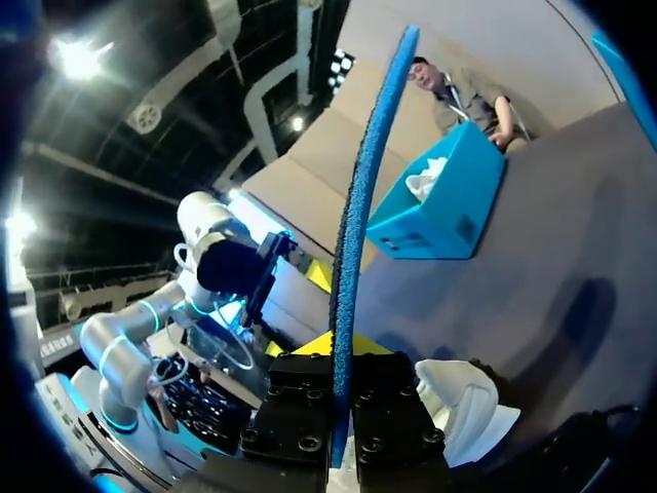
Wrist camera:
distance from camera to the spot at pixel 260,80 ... 317.3 centimetres
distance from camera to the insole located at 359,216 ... 6.5 centimetres
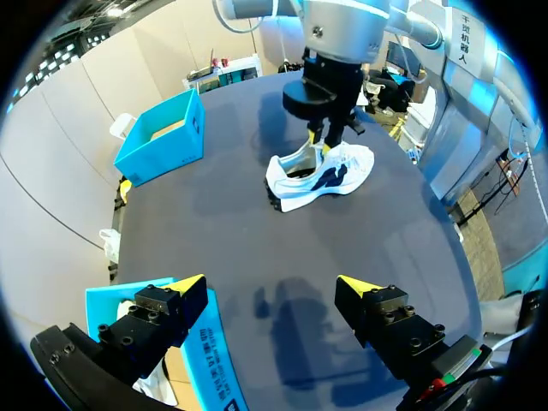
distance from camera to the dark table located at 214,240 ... 39.5 centimetres
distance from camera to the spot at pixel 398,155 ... 45.6 centimetres
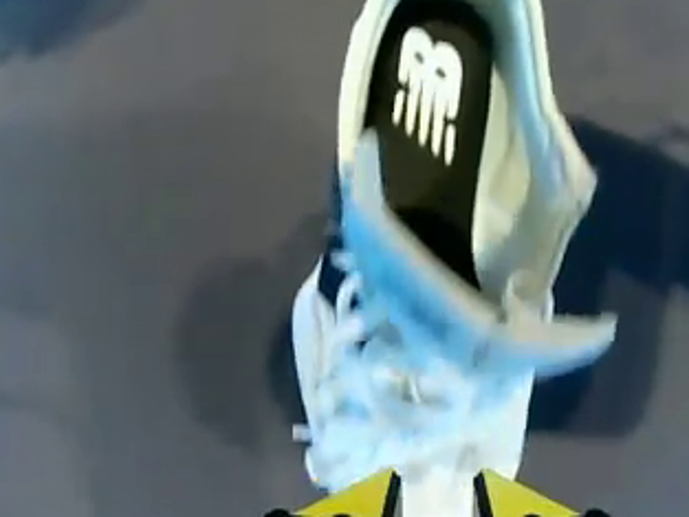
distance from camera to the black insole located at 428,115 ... 19.8 centimetres
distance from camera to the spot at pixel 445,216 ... 20.0 centimetres
